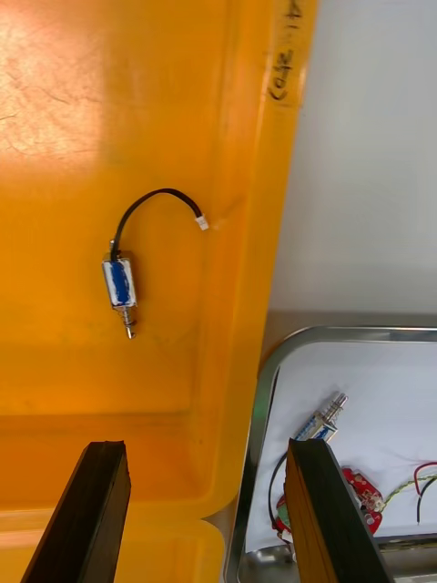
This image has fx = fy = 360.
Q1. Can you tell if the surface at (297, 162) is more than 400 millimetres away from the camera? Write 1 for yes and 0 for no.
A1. 0

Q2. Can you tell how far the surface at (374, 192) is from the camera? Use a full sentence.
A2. Seen from the camera, the surface at (374, 192) lies at a depth of 221 millimetres.

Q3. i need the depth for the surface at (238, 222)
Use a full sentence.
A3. The picture puts the surface at (238, 222) at a depth of 155 millimetres.

